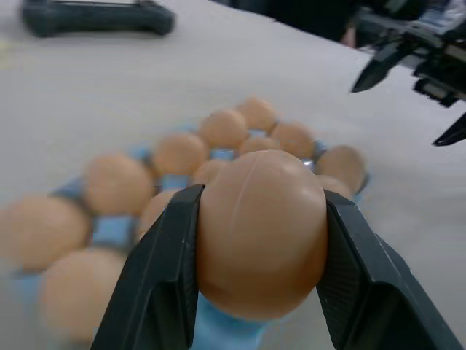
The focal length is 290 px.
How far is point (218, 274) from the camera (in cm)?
7.3
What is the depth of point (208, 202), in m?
0.079
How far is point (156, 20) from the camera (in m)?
0.508
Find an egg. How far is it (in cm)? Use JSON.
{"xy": [261, 254], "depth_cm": 7.1}
